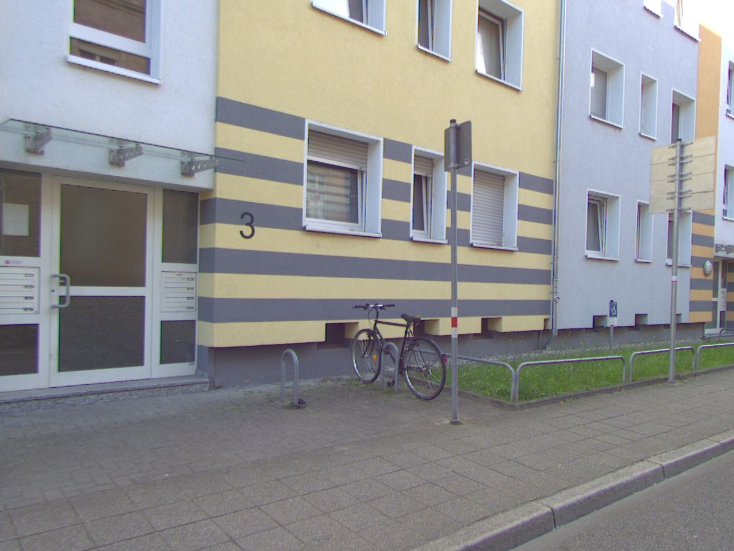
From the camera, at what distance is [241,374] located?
6.98 meters

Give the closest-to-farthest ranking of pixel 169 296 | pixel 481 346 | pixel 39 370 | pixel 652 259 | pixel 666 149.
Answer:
pixel 39 370 → pixel 169 296 → pixel 666 149 → pixel 481 346 → pixel 652 259

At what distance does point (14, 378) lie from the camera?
19.0 ft

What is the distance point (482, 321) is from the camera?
10242mm

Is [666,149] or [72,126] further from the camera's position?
[666,149]

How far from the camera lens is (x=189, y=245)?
6903 millimetres

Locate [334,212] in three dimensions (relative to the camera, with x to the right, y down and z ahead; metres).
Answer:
(-0.46, -0.86, 8.12)

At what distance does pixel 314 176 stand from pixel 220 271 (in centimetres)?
212

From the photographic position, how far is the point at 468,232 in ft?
30.4

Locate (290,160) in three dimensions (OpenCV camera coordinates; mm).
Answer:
(-951, -1383, 7202)

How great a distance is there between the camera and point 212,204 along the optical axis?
6701 mm

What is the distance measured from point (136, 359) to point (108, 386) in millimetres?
580

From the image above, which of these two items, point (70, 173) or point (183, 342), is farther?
point (183, 342)

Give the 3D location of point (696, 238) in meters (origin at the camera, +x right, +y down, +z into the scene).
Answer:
(8.34, -0.91, 14.05)

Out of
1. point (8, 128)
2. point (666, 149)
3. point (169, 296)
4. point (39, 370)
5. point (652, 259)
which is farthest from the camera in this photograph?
point (652, 259)

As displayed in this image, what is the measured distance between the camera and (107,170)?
598cm

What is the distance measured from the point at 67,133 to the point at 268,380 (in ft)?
11.3

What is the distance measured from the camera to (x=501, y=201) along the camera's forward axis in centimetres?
1025

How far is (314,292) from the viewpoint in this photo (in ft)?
24.5

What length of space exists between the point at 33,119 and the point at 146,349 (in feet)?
8.22

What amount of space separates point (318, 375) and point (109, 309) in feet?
8.78

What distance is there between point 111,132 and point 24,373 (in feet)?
8.20

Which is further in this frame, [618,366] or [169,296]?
[618,366]
